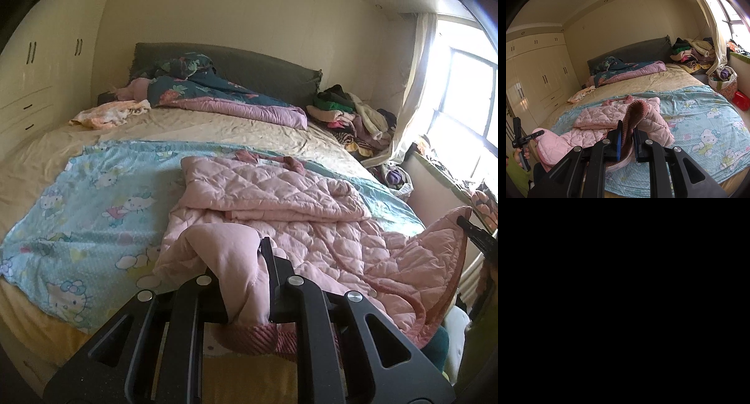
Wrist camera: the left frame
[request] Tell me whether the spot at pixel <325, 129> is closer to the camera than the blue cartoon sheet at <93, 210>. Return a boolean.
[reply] False
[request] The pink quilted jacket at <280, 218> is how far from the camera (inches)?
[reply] 14.8 inches
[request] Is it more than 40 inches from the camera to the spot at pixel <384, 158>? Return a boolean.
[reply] True
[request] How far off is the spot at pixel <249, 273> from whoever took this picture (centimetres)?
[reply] 7.8 centimetres
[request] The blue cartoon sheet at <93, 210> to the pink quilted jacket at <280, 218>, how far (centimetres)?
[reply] 39.5 centimetres
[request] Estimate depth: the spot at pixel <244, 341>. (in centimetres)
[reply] 6.0 centimetres
